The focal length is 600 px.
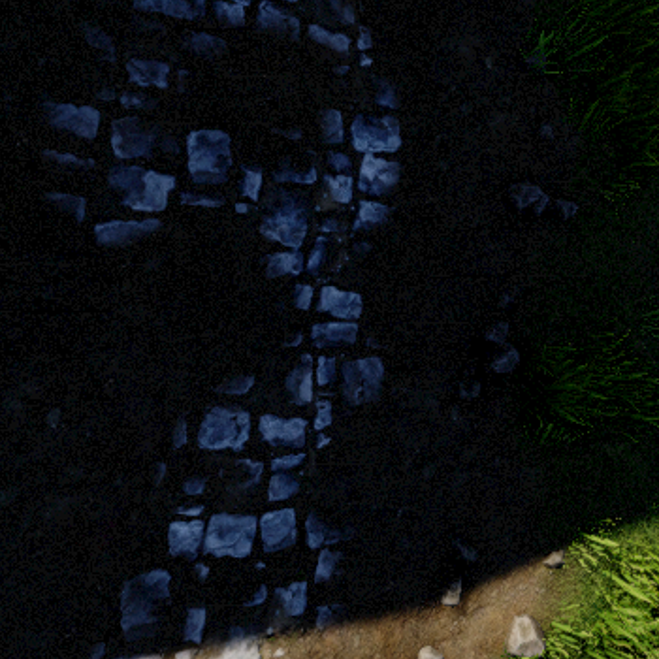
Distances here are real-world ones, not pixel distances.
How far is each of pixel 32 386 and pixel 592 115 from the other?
15.5ft

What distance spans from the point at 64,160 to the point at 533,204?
341 cm

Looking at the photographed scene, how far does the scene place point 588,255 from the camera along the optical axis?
4.94m

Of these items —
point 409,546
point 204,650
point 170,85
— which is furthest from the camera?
point 409,546

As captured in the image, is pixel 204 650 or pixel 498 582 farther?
pixel 498 582

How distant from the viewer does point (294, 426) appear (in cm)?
462

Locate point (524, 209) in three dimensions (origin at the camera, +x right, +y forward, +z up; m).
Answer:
(1.62, 4.72, 1.00)

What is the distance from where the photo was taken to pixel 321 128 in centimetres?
447

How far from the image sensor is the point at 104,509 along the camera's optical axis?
4.32 meters

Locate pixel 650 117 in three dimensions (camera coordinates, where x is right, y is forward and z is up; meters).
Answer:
(2.86, 4.76, 1.88)

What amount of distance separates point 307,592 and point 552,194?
3562 millimetres

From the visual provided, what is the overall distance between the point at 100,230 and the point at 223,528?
2.14 m

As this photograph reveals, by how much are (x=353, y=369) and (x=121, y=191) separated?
6.69 ft

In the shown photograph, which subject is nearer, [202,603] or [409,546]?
[202,603]

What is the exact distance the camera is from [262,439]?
15.0 ft

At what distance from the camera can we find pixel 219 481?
4501 mm

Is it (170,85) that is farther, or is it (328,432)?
(328,432)

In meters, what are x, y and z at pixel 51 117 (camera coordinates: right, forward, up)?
(-1.74, 4.02, 1.39)

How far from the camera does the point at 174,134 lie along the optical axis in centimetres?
422

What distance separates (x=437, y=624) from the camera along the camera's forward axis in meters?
5.02

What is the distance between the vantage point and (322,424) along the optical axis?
4.68 metres

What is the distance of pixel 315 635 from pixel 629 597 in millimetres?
2536

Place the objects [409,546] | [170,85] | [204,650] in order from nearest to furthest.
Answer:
[170,85] → [204,650] → [409,546]
